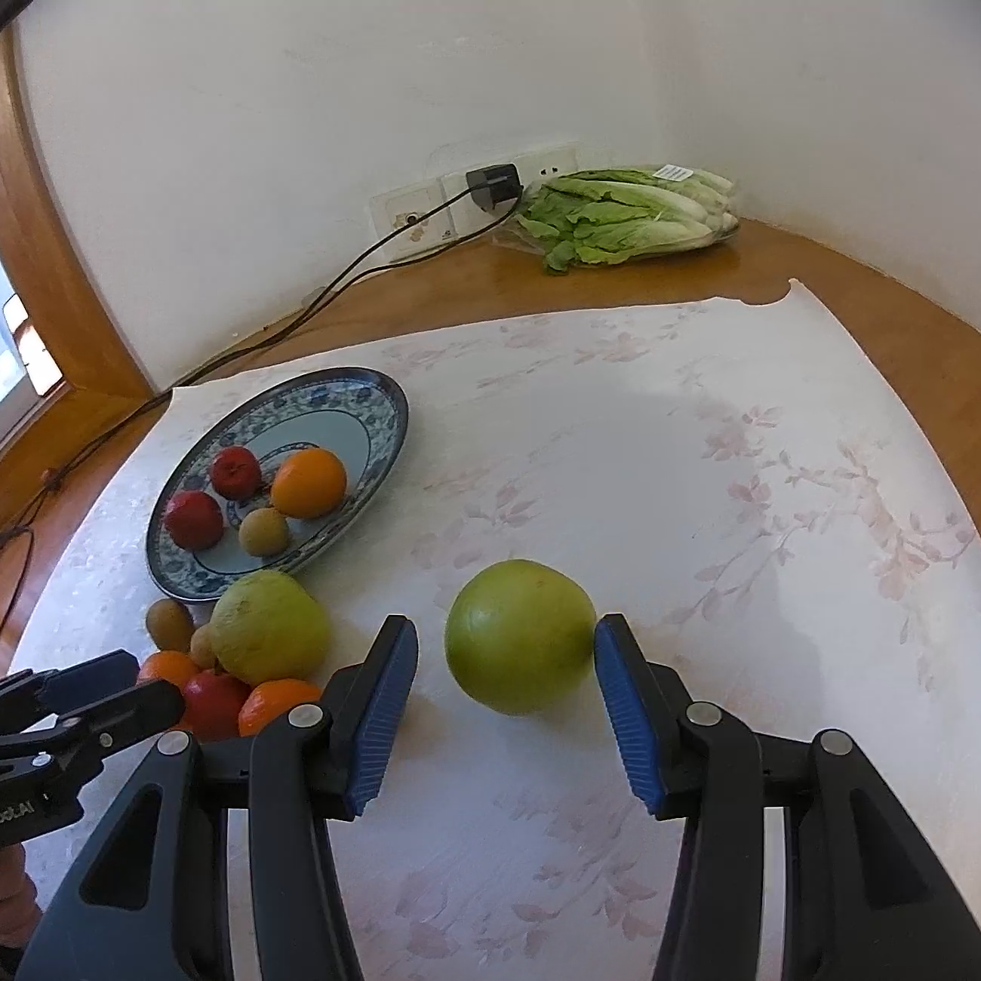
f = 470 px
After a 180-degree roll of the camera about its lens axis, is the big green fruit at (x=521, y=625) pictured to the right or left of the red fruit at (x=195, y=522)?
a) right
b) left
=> b
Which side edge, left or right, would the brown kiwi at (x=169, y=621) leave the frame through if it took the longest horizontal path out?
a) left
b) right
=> b
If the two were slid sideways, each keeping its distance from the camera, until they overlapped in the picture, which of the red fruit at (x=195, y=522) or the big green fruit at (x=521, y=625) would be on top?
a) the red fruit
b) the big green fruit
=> b
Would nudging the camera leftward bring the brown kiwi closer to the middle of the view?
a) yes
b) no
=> a
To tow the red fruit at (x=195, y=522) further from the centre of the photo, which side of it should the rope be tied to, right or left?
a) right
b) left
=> b
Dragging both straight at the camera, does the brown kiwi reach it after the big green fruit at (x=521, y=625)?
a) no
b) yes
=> b
